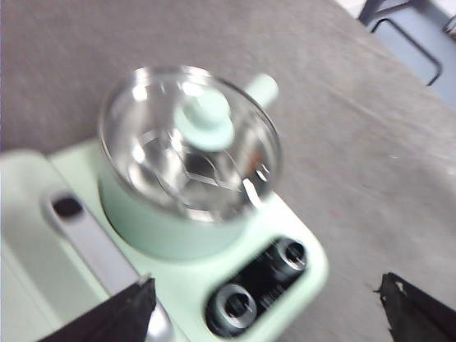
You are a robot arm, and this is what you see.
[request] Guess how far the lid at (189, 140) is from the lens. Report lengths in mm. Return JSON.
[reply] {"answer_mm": 298}
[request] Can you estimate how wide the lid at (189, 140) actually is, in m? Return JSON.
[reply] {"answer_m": 0.155}
